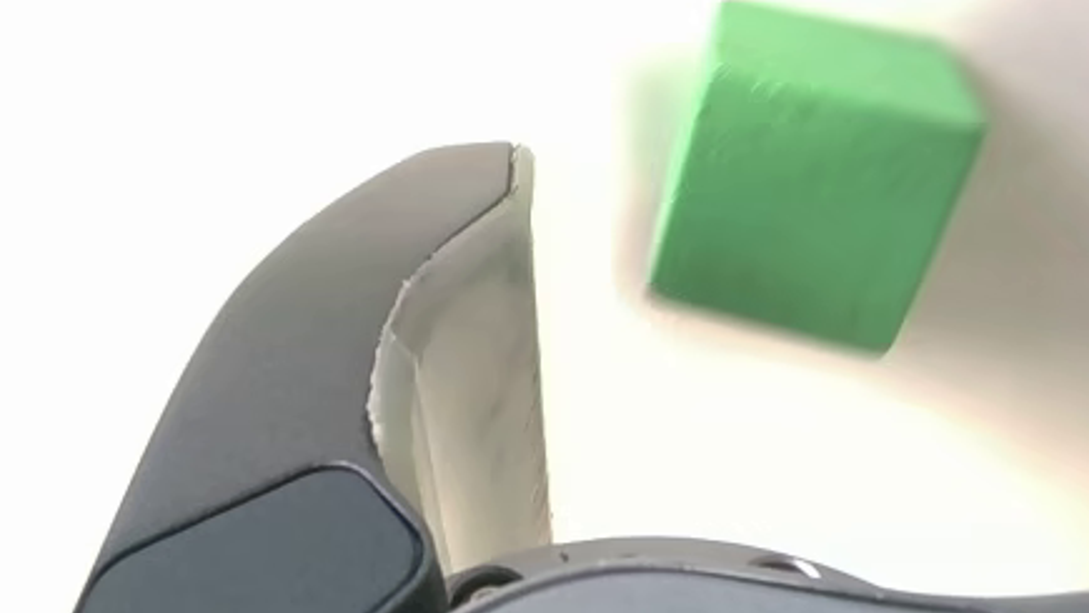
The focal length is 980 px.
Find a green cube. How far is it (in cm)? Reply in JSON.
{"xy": [819, 181], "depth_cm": 14.3}
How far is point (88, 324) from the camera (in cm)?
24.0
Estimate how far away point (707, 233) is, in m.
0.15
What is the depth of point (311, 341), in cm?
8.4
